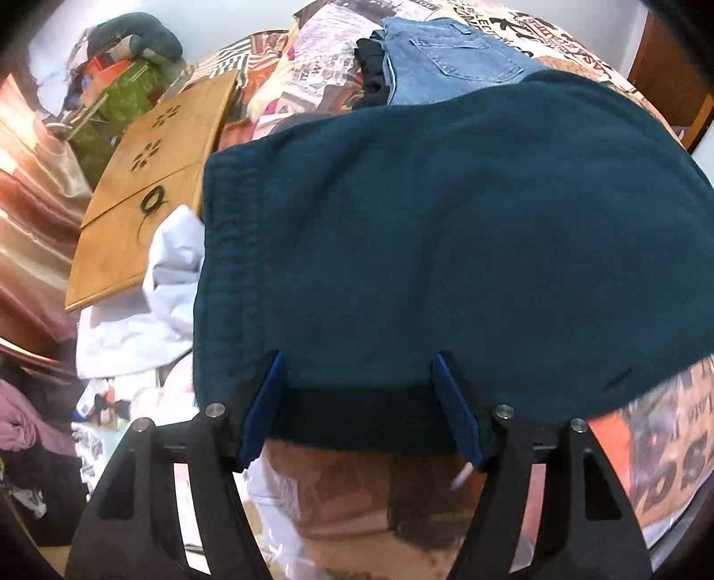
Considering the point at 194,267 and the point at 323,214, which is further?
the point at 194,267

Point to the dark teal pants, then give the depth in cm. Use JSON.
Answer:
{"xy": [446, 223], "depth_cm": 12.1}

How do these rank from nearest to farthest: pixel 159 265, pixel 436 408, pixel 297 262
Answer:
pixel 436 408 → pixel 297 262 → pixel 159 265

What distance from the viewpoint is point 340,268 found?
0.122 meters

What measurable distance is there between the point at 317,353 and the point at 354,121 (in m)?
0.125

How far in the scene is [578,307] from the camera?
0.098 m

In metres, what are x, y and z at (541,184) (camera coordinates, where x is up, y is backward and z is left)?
(0.055, -0.113, -0.097)

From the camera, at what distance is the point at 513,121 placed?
126 millimetres

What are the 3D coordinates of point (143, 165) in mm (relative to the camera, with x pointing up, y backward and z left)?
(209, -321, 364)

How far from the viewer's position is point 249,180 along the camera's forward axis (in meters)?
0.134

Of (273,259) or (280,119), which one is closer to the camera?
(273,259)

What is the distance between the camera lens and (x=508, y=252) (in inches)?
4.37

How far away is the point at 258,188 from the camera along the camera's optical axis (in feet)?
0.441

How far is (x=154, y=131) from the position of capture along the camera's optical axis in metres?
0.361

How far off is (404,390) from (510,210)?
0.318 ft

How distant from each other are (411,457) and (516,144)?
174mm

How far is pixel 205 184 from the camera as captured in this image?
131mm

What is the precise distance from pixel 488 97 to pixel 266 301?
189mm
